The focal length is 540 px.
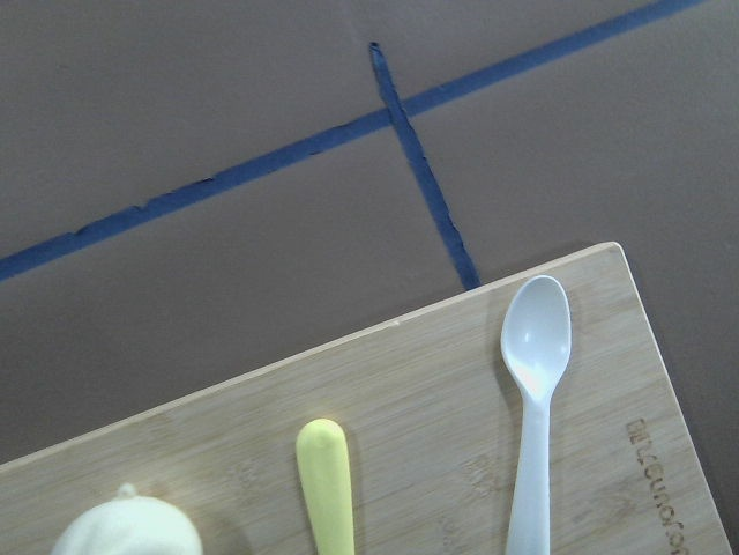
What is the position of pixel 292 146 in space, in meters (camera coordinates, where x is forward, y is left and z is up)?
(0.245, 0.035, 0.061)

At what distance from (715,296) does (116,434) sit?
27.5 cm

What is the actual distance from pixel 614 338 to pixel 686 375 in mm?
42

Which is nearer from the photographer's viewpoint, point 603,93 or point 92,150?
point 92,150

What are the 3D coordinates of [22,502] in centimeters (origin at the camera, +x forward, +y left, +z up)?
(21.5, 14.0, -8.9)

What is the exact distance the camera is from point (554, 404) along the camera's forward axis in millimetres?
238

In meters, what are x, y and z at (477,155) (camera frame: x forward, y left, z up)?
(0.252, -0.050, 0.059)

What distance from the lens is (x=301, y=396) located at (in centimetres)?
22.8

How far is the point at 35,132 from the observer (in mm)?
232

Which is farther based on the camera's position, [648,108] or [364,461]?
[648,108]

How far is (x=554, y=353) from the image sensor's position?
0.234 metres

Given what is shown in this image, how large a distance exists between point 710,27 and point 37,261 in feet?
1.083

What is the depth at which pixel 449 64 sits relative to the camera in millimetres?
251

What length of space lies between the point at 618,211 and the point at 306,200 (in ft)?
0.478

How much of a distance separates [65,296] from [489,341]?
0.610ft

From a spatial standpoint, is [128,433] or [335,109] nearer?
[128,433]

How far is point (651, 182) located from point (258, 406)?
0.208m

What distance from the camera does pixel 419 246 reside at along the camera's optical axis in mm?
246

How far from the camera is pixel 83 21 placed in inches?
9.10

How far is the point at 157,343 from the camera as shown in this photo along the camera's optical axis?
0.772 feet

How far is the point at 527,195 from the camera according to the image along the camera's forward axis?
0.252 m
